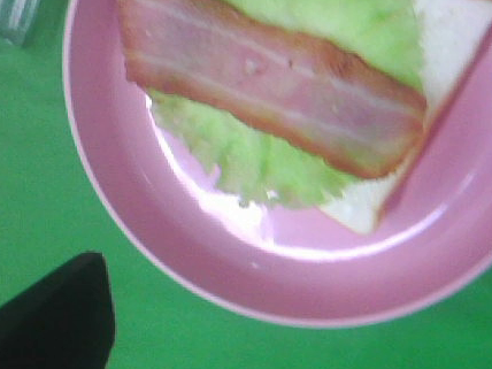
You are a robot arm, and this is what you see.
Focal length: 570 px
1. Compared with the jaws, is the plate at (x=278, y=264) on the left or the right? Answer in a sentence.
The answer is left.
2. How far ahead of the fingertips, along the approach axis, is the plate? Tell me briefly.
The plate: 4.8 inches.
